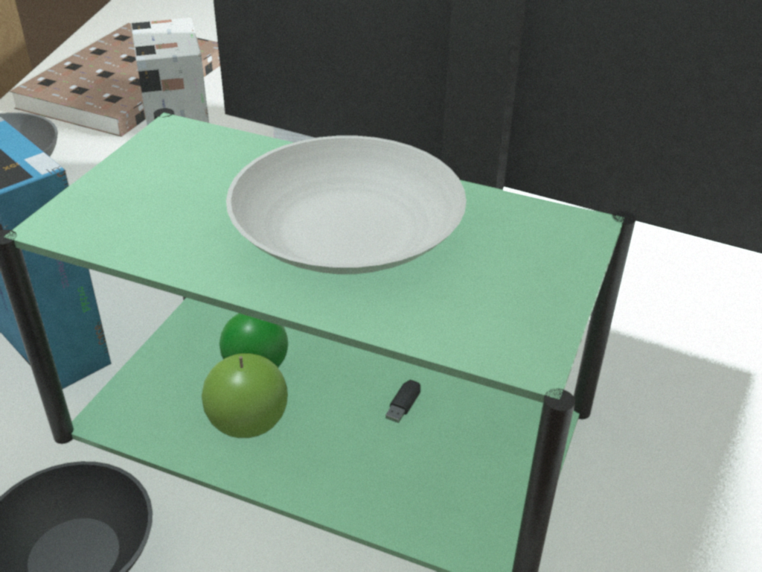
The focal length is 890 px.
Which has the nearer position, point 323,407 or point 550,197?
point 323,407

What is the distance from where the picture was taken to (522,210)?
617 mm

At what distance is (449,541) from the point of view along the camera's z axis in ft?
2.052

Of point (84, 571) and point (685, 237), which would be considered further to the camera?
point (685, 237)

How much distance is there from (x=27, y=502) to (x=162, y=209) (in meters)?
0.228

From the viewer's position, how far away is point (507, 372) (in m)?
0.491

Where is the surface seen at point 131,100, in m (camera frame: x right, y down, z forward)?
(-0.307, -0.228, 1.096)

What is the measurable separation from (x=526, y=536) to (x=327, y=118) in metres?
0.489

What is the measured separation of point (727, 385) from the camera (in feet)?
2.492

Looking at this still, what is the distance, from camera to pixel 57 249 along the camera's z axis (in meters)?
0.574

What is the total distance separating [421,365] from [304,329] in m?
0.073

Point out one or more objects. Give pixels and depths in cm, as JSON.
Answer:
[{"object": "monitor", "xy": [527, 94], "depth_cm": 77.5}, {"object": "USB stick", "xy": [403, 401], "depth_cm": 71.7}]

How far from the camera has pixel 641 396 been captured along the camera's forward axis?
748 mm

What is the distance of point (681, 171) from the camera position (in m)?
0.752

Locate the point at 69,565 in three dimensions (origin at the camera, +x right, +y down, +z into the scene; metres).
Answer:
(-0.212, 0.191, 0.608)

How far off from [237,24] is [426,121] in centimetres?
21.2

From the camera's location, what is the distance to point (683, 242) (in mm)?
922

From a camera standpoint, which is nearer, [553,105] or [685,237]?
[553,105]
